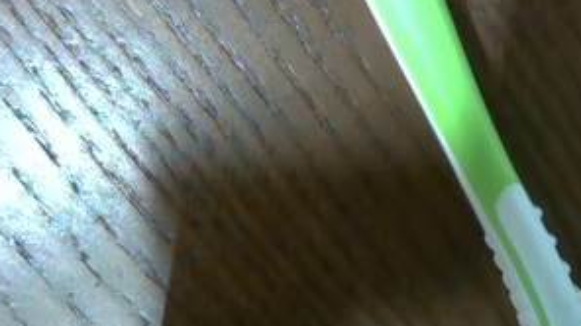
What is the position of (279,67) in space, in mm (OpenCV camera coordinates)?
(-1, -13, 89)

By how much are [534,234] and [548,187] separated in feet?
0.040

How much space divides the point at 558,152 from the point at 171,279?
6.0cm

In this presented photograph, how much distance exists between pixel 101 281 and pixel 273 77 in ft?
0.128

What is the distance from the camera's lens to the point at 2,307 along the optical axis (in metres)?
0.099

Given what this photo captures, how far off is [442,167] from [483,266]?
0.017 meters

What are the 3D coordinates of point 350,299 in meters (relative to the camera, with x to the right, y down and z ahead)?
(0.009, 0.021, 0.096)

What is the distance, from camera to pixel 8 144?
3.65 inches

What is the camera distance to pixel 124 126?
0.299 ft

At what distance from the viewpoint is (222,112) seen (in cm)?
9.0

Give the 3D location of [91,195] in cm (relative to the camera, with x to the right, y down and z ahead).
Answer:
(-2.7, 0.4, 9.4)

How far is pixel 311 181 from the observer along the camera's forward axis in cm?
9.2

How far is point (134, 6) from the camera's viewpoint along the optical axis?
3.43 inches

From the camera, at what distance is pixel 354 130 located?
0.090 metres

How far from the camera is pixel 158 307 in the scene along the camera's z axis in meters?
0.098

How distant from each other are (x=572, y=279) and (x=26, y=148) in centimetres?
7.8

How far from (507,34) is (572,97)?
0.014 m

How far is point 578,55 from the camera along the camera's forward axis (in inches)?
3.41
